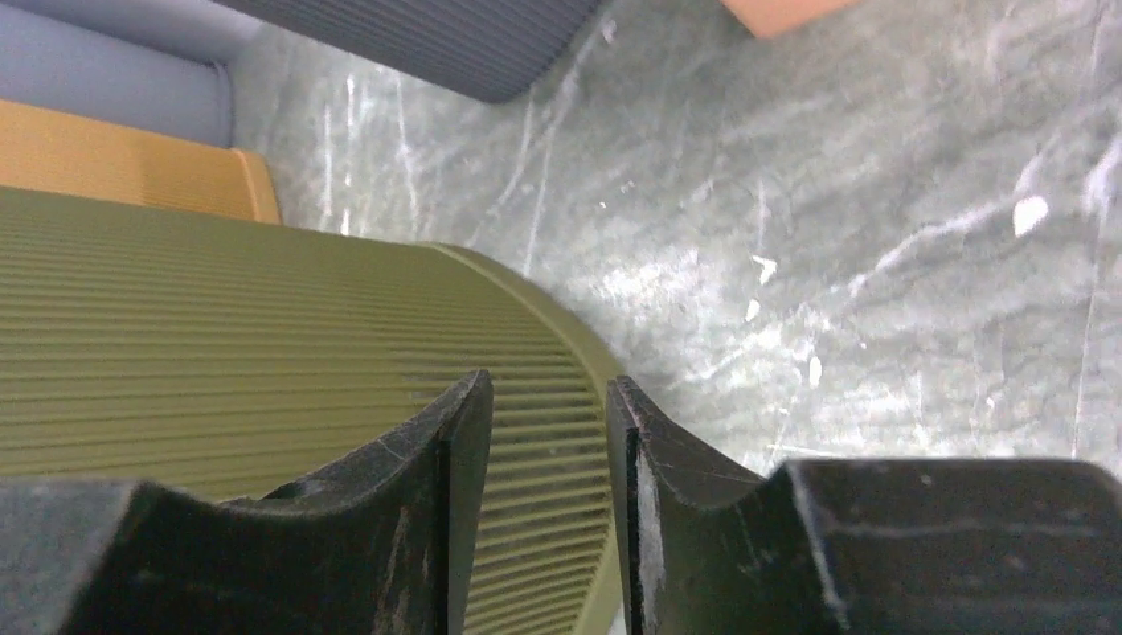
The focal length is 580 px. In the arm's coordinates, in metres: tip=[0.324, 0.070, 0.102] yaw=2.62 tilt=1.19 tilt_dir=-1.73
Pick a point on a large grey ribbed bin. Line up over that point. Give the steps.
Large grey ribbed bin: pixel (476, 46)
Spot straight below the gripper: (724, 396)
Offset right in the image ~ -0.098 m
Offset up in the image ~ 0.170 m
Image right, in the arm's axes = (cos(yaw), sin(yaw)) = (cos(2.62), sin(2.62)) = (-0.867, 0.498)
Image up, in the arm's axes = (-sin(yaw), cos(yaw)) = (-0.498, -0.867)
Move = offset right * image right + offset up * image up = -0.098 * (-0.867, 0.498) + 0.170 * (-0.498, -0.867) = (0.000, -0.196) m
Goal = tip + move = (0.324, 0.070) + (0.000, -0.196) = (0.324, -0.126) m
Length of the move = sqrt(0.000**2 + (-0.196)**2) = 0.196 m
Already lined up (within 0.02 m)? 0.196 >= 0.02, so no
